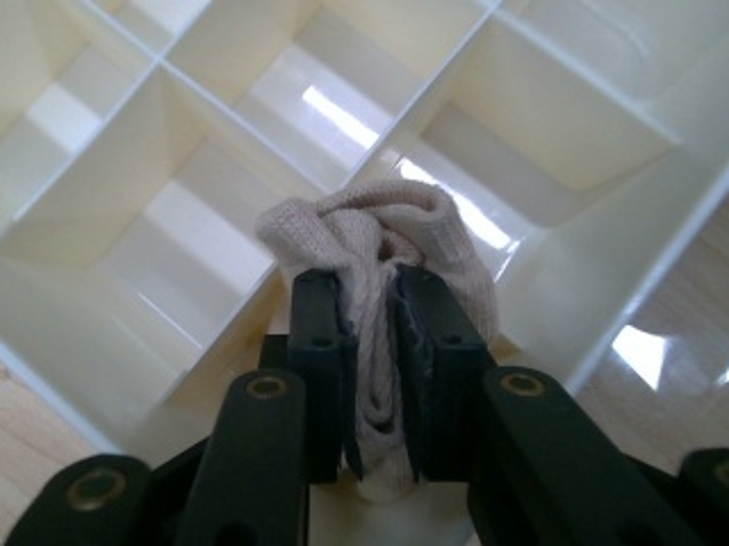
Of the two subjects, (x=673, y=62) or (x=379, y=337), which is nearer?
(x=379, y=337)

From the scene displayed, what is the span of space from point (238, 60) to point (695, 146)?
126 mm

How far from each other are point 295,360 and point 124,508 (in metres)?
0.030

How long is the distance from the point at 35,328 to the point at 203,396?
2.01 inches

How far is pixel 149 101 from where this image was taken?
12.8 centimetres

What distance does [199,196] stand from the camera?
0.165 metres

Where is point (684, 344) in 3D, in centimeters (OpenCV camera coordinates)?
(10.4, 2.4, 17.1)

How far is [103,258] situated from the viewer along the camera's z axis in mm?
160

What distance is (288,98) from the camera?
0.561 ft

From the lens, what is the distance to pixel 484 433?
0.071 meters

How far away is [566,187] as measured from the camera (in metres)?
0.172

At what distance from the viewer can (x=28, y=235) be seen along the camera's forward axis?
0.122 meters

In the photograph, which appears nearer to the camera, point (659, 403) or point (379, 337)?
point (379, 337)

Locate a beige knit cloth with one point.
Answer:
(374, 244)

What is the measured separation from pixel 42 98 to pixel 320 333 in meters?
0.157

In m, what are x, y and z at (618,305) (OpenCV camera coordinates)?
(0.045, 0.006, 0.093)

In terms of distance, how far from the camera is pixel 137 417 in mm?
100

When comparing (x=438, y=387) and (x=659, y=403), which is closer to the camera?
(x=438, y=387)
